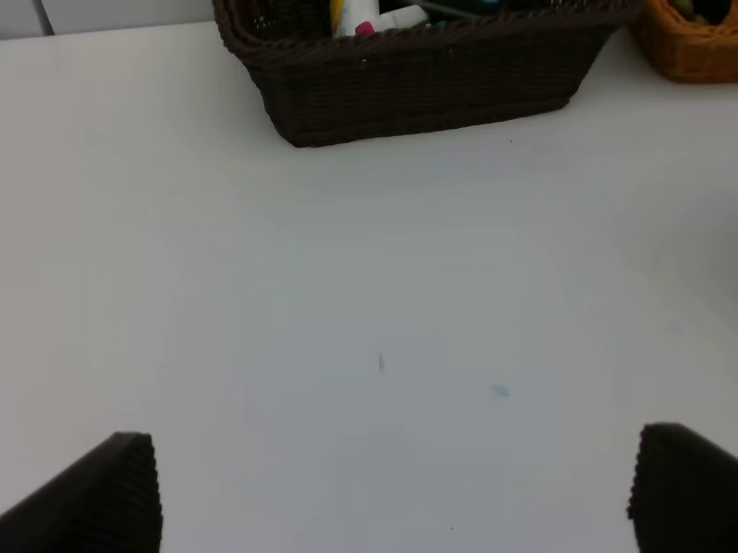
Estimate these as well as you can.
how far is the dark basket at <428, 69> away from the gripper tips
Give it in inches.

16.3 in

